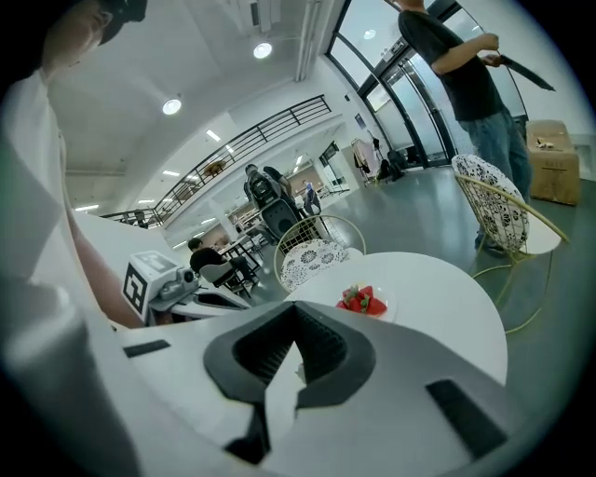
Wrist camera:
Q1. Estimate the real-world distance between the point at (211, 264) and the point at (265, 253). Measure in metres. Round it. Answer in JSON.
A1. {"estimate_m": 1.9}

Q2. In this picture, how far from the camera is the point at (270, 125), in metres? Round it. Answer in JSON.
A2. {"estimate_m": 4.0}

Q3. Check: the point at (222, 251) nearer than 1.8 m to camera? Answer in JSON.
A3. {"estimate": false}

